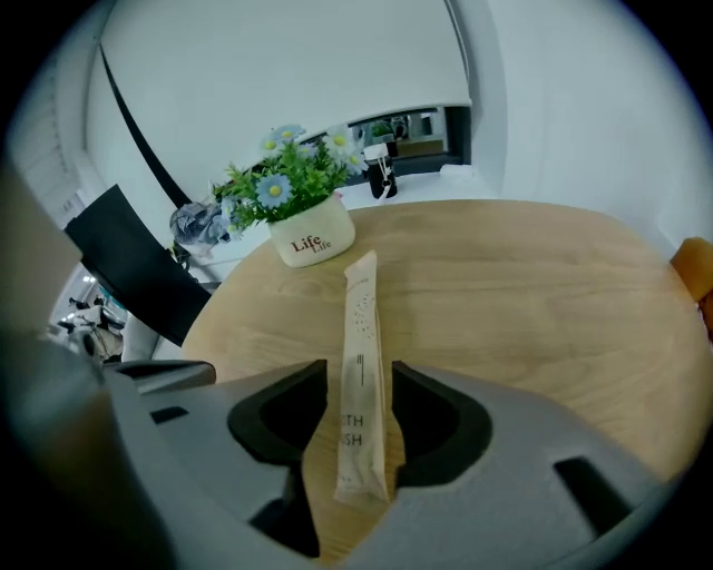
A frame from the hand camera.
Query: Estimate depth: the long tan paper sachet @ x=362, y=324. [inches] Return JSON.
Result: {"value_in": 5.0}
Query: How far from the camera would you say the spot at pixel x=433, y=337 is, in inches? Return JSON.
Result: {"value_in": 5.1}
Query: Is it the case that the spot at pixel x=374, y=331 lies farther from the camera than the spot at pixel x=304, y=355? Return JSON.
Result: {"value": false}
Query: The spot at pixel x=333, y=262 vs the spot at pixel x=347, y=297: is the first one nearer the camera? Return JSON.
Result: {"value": false}
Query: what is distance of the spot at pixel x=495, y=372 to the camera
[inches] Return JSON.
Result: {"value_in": 3.8}
